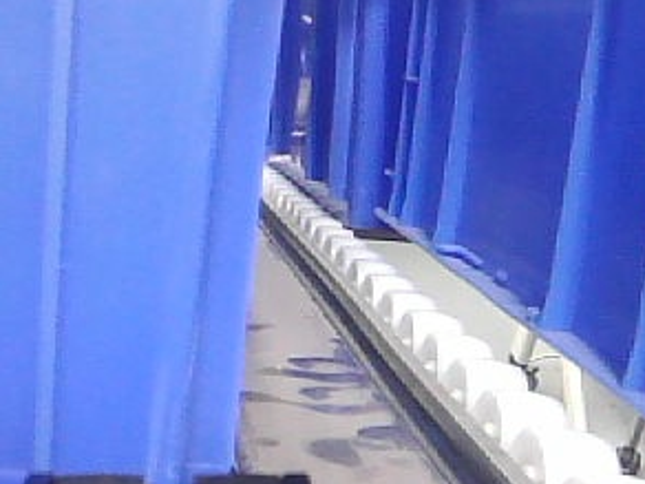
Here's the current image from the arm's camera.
From pixel (x=456, y=370), how far is the gaps at (x=352, y=392)? Write numbers in words.

four centimetres

dist pixel (x=25, y=25) to pixel (x=186, y=122)? Write numbers in words.

three centimetres

What is the depth value of the gaps at (x=352, y=392)? Write numbers in words.

thirty-nine centimetres

Say the depth of pixel (x=78, y=173). Write numbers in words.

nineteen centimetres

Please compare pixel (x=215, y=414) and pixel (x=180, y=45) and say which is nearer to the camera.

pixel (x=180, y=45)

Report the depth value at pixel (x=186, y=122). Write numbers in words.

nineteen centimetres

Camera distance of pixel (x=456, y=370)? Write numbers in words.

forty centimetres

the depth at pixel (x=639, y=91)? Write numbers in words.

thirty-three centimetres

